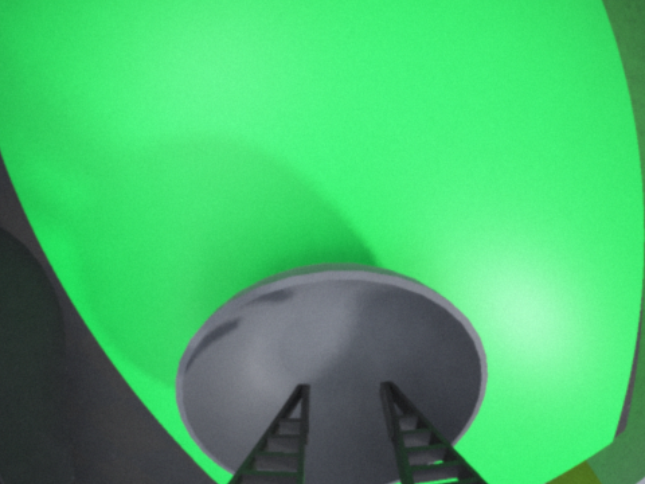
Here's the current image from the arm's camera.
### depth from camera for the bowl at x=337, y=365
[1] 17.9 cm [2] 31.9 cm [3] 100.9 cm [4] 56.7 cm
1

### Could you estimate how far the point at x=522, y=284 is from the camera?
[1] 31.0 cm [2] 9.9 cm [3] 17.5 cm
3

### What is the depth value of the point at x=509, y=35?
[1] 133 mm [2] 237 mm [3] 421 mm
1

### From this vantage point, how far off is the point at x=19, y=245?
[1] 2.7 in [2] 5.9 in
2

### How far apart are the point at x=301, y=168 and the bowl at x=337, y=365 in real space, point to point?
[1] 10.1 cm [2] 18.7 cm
1

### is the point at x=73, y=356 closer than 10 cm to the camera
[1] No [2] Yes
1

